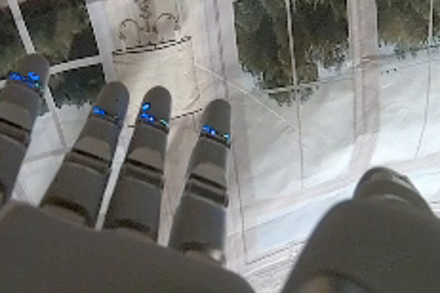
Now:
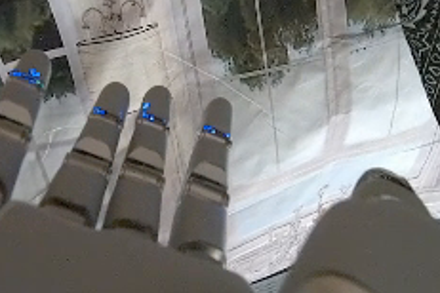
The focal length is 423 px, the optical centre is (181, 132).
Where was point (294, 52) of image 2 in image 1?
[324, 70]
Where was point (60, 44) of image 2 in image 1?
[96, 52]
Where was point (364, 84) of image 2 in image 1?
[393, 105]
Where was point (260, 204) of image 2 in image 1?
[281, 219]
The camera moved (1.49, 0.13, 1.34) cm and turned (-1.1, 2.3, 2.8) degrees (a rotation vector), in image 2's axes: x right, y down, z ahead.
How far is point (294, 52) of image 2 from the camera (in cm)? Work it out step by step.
Match in image 1: (324, 70)
Lens distortion: small, but non-square pixels can throw off triangulation
Depth by eye ≈ 59.0 cm
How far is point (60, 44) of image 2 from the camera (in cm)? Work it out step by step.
Match in image 1: (96, 52)
Lens distortion: small, but non-square pixels can throw off triangulation
Depth by eye ≈ 55.6 cm
